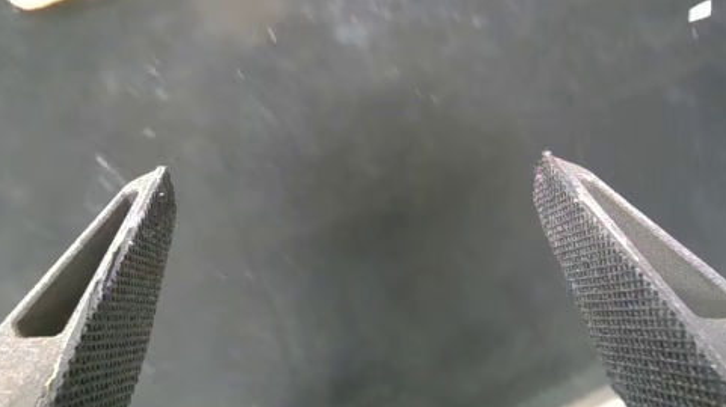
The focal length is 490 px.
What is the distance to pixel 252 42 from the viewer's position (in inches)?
15.79

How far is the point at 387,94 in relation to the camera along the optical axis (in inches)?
15.24

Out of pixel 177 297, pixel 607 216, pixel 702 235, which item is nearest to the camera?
pixel 607 216

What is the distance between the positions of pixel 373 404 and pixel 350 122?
20.1 cm

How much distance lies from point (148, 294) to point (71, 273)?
0.062ft

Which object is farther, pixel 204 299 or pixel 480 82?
pixel 480 82

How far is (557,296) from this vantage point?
33.7 centimetres

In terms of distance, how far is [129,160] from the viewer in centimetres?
35.9

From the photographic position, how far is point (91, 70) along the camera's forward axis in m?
0.39

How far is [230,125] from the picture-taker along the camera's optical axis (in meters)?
0.37

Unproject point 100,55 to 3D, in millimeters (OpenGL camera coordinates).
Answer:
(-224, 127, -393)

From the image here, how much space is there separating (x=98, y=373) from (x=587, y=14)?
451 mm

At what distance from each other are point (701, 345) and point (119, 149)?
378 mm

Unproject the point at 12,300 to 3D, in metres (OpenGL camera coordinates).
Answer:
(-0.245, -0.069, -0.318)

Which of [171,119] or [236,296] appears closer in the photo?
[236,296]

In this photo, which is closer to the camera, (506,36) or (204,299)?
(204,299)

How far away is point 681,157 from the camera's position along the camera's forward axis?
0.38m

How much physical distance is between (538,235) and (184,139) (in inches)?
10.60

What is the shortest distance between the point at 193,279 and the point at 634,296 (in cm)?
29.3

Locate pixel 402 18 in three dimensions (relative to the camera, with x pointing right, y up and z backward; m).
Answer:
(0.032, 0.156, -0.413)

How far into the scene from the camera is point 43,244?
333 millimetres

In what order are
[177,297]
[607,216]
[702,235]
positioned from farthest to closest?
[702,235]
[177,297]
[607,216]

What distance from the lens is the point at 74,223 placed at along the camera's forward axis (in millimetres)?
340
